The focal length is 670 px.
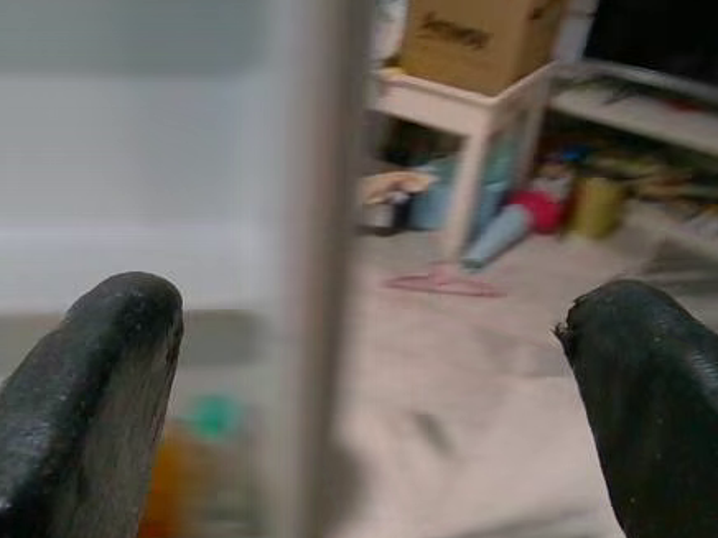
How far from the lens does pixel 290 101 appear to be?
31.8cm

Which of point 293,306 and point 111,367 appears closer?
point 111,367

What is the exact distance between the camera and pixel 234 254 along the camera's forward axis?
0.392 metres

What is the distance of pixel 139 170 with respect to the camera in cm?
37.7

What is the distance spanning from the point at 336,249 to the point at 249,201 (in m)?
0.075

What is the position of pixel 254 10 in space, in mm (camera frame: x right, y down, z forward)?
(-51, -126, 325)

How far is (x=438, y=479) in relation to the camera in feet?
3.447

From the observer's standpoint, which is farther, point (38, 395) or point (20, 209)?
point (20, 209)

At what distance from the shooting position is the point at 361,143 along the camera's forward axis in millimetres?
324

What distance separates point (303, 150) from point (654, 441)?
9.88 inches

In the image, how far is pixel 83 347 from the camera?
7.2 centimetres

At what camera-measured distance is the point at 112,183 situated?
0.379 meters

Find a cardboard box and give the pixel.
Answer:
(480,20)

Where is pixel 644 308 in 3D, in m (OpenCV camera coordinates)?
(0.037, 0.005, 0.088)

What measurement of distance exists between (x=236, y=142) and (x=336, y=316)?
0.372 ft

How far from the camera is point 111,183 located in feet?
1.244

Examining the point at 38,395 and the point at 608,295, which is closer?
the point at 38,395
